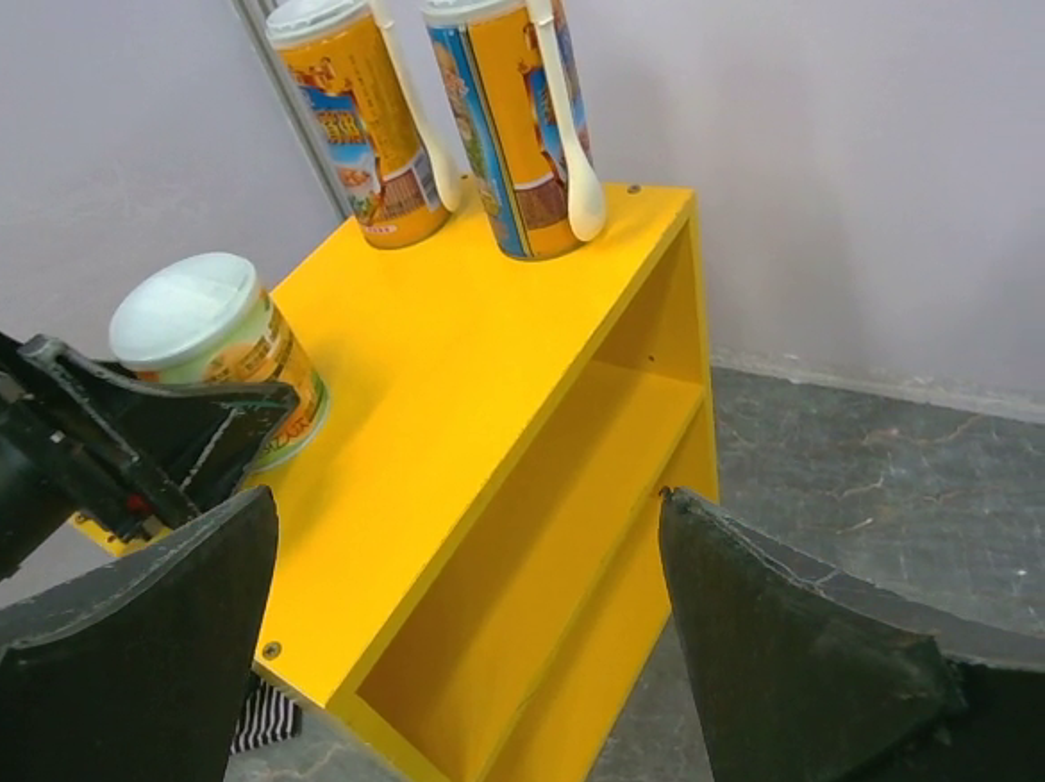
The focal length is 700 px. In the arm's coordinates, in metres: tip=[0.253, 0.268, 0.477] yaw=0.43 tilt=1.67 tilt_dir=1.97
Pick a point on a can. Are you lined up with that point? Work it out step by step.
Can: at (327, 43)
Where the gripper would land if it went straight down: (573, 723)
Offset right in the image ≈ -0.071 m
Offset up in the image ≈ 0.314 m
Image right, in the arm's axes = (cos(yaw), sin(yaw)) = (cos(0.43), sin(0.43)) = (0.909, 0.417)
Image up, in the arm's axes = (-sin(yaw), cos(yaw)) = (-0.417, 0.909)
Move = offset right × image right + offset up × image up = -0.071 × (0.909, 0.417) + 0.314 × (-0.417, 0.909) = (-0.195, 0.256) m
Goal = tip + move = (0.253, 0.268) + (-0.195, 0.256) = (0.058, 0.524) m
Length of the move = √((-0.195)² + 0.256²) = 0.322 m
Lined up (within 0.02 m)? 0.322 ≥ 0.02, so no
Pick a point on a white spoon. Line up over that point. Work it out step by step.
White spoon: at (586, 191)
Where the gripper would land if it went straight down: (573, 723)
Offset right in the image ≈ 0.044 m
Offset up in the image ≈ 0.254 m
Image right, in the arm's axes = (cos(yaw), sin(yaw)) = (cos(0.43), sin(0.43)) = (0.909, 0.417)
Image up, in the arm's axes = (-sin(yaw), cos(yaw)) = (-0.417, 0.909)
Move = offset right × image right + offset up × image up = 0.044 × (0.909, 0.417) + 0.254 × (-0.417, 0.909) = (-0.066, 0.249) m
Goal = tip + move = (0.253, 0.268) + (-0.066, 0.249) = (0.187, 0.517) m
Length of the move = √((-0.066)² + 0.249²) = 0.258 m
Lined up before moving (within 0.02 m)? 0.258 ≥ 0.02, so no
